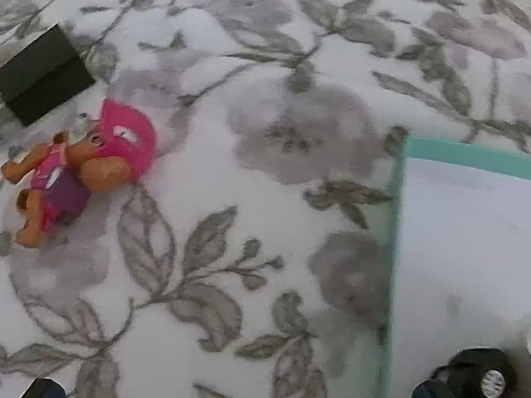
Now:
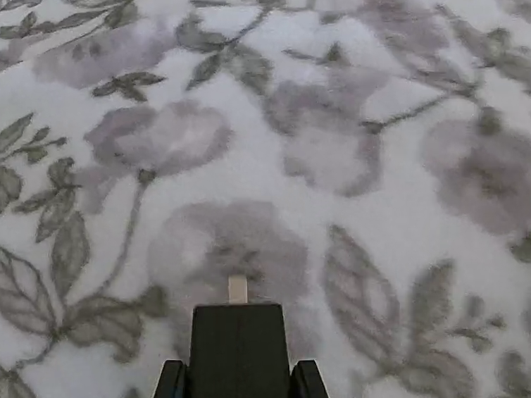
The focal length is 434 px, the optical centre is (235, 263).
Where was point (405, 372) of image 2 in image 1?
[174, 301]
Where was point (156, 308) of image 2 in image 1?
[4, 248]
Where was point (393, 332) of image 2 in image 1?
[167, 267]
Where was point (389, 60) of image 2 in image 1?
[221, 40]
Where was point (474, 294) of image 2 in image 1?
[252, 237]
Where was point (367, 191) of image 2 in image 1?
[170, 153]
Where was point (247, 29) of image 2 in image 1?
[108, 29]
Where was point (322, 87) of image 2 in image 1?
[152, 70]
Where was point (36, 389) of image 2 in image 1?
out of view
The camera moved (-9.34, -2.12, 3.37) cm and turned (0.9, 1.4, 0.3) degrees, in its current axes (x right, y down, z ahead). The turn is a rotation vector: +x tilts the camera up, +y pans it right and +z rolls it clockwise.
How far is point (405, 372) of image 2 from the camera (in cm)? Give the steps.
Same point in image 1: (174, 301)
Lens distortion: too large to triangulate
Depth: about 14.8 cm
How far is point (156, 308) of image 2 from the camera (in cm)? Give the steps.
Same point in image 1: (4, 248)
Lens distortion: too large to triangulate
Depth: about 16.3 cm
